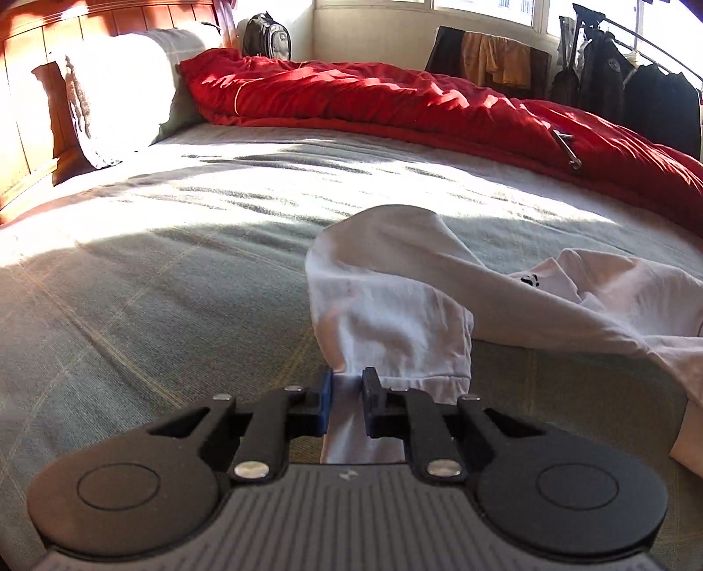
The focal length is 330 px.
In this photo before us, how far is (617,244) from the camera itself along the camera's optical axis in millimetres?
371

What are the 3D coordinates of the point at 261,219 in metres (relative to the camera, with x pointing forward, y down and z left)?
(0.350, -0.086, 0.097)

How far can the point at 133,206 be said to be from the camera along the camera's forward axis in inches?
14.90

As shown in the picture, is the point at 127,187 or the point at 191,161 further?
the point at 191,161

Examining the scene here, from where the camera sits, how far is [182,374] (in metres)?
0.195

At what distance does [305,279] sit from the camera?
274 mm

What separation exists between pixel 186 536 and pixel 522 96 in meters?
1.853

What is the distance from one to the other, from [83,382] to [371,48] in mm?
2452

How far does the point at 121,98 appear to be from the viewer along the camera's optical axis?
1.811 feet

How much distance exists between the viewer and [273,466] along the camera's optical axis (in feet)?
0.197

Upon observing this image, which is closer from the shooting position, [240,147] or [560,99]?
[240,147]

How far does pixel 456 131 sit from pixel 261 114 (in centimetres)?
47.0

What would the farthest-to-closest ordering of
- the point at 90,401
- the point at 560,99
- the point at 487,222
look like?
1. the point at 560,99
2. the point at 487,222
3. the point at 90,401

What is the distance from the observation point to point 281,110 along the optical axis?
68.8 centimetres

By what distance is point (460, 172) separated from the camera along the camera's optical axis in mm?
504

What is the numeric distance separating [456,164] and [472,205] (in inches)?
6.69

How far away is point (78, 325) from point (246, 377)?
17.3 cm

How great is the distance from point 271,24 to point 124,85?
1103mm

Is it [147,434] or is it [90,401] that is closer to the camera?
[147,434]

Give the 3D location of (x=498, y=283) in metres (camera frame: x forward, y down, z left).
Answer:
(0.206, -0.009, -0.102)

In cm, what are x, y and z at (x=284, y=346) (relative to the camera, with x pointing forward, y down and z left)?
(21.9, 3.4, 4.3)

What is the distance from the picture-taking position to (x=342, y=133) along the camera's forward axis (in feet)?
2.095

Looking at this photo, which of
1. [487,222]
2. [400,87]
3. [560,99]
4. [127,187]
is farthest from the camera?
[560,99]
